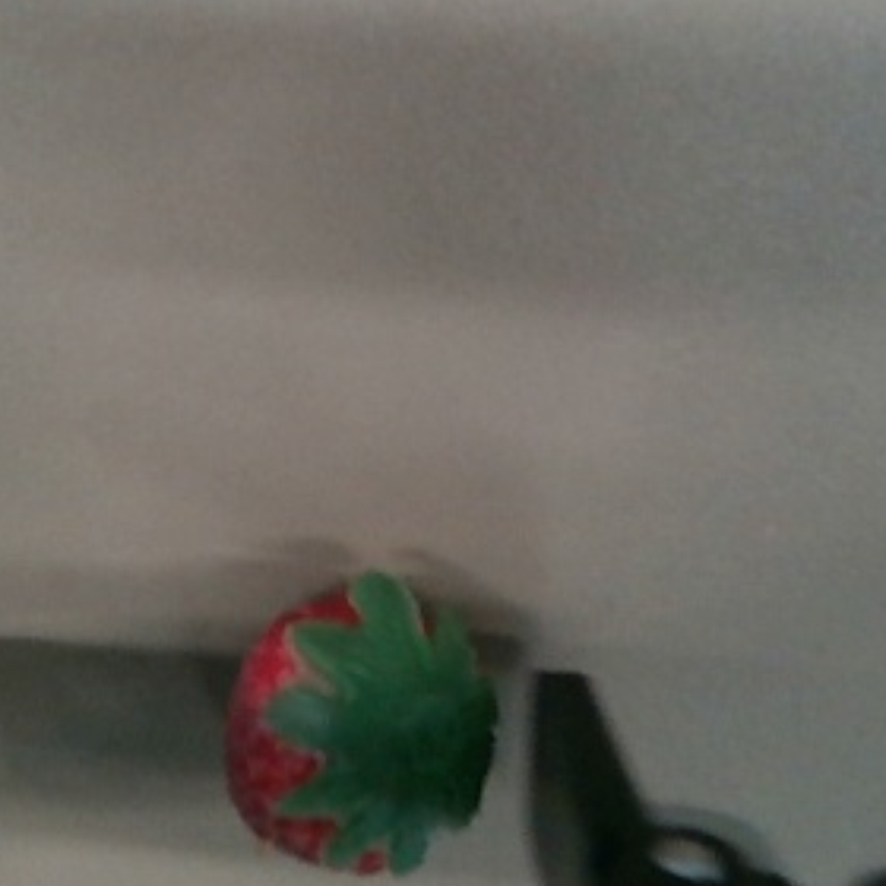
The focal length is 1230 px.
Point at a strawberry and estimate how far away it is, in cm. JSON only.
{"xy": [359, 742], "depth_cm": 13.8}
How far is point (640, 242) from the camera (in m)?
0.14
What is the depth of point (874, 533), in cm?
15.2
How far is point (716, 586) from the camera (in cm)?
15.4
